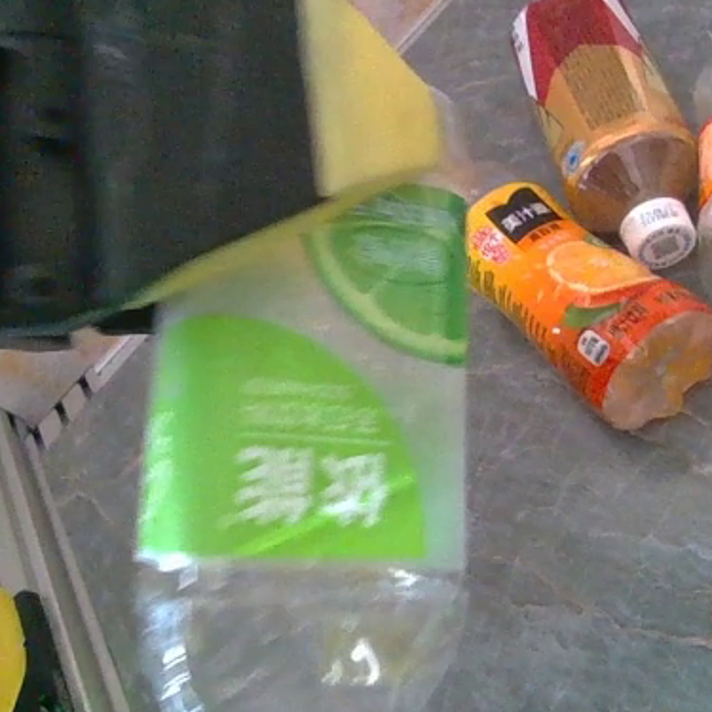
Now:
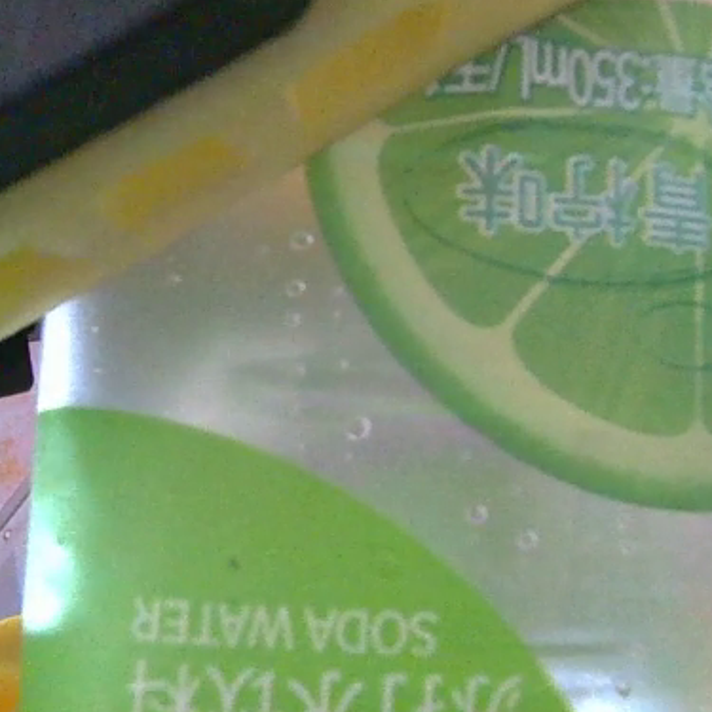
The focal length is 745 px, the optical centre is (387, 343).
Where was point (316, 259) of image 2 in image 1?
moved
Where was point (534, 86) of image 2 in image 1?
moved
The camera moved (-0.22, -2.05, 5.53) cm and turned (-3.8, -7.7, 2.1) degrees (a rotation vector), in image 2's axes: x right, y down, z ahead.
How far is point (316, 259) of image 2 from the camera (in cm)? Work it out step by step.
In image 1: it moved, so can't triangulate
Estimated depth ~ 4.7 cm
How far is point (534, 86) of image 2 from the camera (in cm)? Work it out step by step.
In image 1: it moved, so can't triangulate
Estimated depth ~ 4.8 cm
